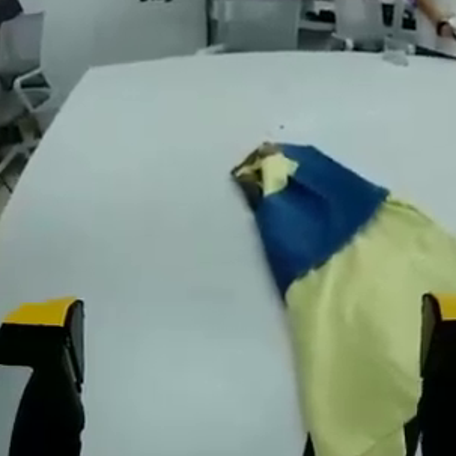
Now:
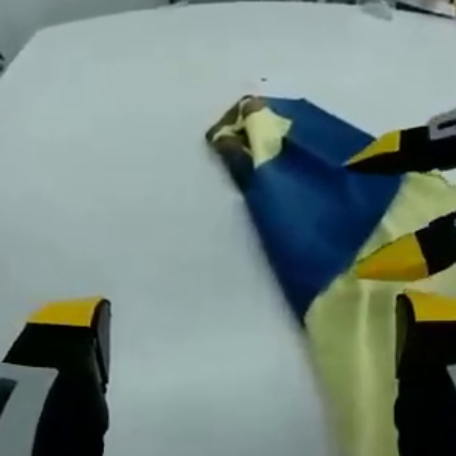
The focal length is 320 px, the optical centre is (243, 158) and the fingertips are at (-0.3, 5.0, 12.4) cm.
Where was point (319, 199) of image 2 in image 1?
[309, 221]
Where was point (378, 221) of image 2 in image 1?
[351, 236]
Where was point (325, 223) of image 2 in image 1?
[311, 238]
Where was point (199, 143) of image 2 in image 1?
[225, 178]
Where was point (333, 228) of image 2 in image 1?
[316, 241]
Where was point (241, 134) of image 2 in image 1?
[257, 173]
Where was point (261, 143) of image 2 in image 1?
[271, 179]
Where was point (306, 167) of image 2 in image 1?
[303, 198]
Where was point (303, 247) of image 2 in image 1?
[292, 254]
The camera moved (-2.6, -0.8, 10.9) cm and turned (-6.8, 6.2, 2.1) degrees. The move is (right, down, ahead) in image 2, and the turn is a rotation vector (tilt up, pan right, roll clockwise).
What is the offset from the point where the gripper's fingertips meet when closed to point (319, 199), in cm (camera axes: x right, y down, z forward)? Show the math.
Match in image 1: (309, 221)
Lens distortion: small
With the camera's turn undone = (309, 221) rotated by (6.8, -6.2, -2.1) degrees = (274, 180)
Disparity in x = 274 - 319 = -45 px
Pixels from centre = 274 - 243 = 31 px
Depth = (focal length * move right - pixels from centre * move ahead) / disparity = (320 * (-2.6) - 31 * 10.9) / (-45) = (-832 - 337.9) / (-45) = -1169.9 / (-45) = 26.0 cm
Right of the camera ~ 6.4 cm
Down from the camera ~ 3.4 cm
From the fingertips = (right, down, depth) - fingertips = (6.4, 3.4, 26.0) - (-0.3, 5.0, 12.4) = (6.7, -1.6, 13.6) cm
Would closing now pinch that exact spot? no
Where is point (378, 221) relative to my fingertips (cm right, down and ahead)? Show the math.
Match in image 1: (351, 236)
Lens distortion: large, but it has little effect on this depth
With the camera's turn undone = (351, 236) rotated by (6.8, -6.2, -2.1) degrees = (314, 192)
Disparity in x = 314 - 378 = -64 px
Pixels from centre = 314 - 243 = 71 px
Depth = (focal length * move right - pixels from centre * move ahead) / disparity = (320 * (-2.6) - 71 * 10.9) / (-64) = (-832 - 773.9) / (-64) = -1605.9 / (-64) = 25.1 cm
Right of the camera ~ 11.5 cm
Down from the camera ~ 5.4 cm
From the fingertips = (right, down, depth) - fingertips = (11.5, 5.4, 25.1) - (-0.3, 5.0, 12.4) = (11.8, 0.4, 12.7) cm
Would closing now pinch that exact spot? no
